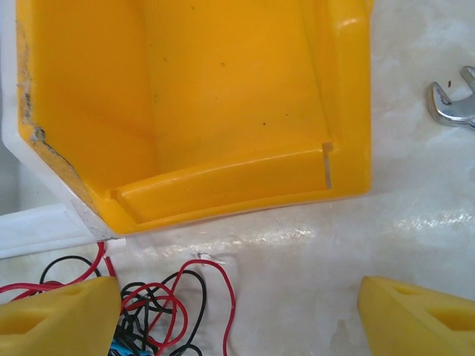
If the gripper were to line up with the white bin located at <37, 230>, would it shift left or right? Left.
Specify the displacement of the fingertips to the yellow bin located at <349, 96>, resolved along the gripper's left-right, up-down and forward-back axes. Right 0.033 metres; up 0.057 metres; forward 0.021 metres.
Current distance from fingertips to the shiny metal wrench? 0.123 metres.
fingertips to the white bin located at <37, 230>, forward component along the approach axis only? 0.060 metres.
